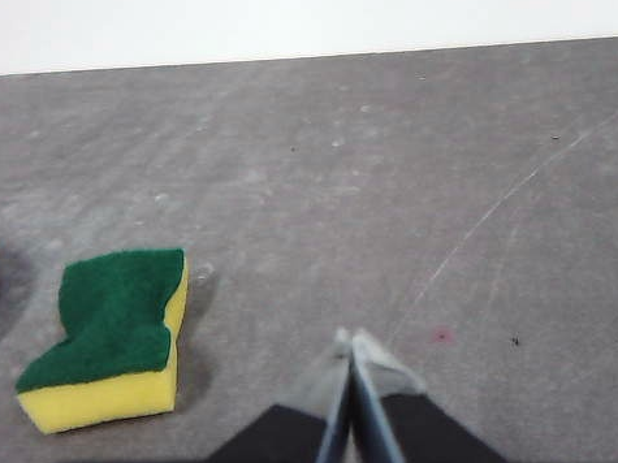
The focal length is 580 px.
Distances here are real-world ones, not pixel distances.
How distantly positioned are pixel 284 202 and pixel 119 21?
0.504m

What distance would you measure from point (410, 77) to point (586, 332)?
0.437 metres

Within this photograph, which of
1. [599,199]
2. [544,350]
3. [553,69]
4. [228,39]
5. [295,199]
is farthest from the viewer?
[228,39]

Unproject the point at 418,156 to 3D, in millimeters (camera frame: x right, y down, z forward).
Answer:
(92, -63, 489)

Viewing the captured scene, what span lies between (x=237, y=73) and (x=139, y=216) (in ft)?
1.159

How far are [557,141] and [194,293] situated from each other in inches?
12.61

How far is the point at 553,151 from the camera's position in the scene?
46.4 cm

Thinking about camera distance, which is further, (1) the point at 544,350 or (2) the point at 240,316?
(2) the point at 240,316

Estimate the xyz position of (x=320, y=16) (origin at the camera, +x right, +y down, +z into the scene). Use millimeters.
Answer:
(16, -278, 760)

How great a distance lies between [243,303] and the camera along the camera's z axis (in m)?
0.353

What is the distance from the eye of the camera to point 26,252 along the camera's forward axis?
0.439 m

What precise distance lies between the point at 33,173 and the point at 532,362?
47.2cm

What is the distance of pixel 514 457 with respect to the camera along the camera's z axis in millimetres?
239

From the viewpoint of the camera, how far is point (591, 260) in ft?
1.114

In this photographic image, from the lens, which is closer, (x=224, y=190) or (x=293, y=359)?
(x=293, y=359)

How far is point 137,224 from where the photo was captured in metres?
0.452

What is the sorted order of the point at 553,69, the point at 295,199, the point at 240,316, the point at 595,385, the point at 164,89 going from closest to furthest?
1. the point at 595,385
2. the point at 240,316
3. the point at 295,199
4. the point at 553,69
5. the point at 164,89

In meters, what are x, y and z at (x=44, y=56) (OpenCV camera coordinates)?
(-0.371, -0.247, 0.864)

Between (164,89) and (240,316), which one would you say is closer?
(240,316)

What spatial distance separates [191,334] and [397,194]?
189 millimetres

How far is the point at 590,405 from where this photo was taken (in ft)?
0.839

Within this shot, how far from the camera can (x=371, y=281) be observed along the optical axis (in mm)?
354

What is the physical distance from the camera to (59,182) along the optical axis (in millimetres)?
536
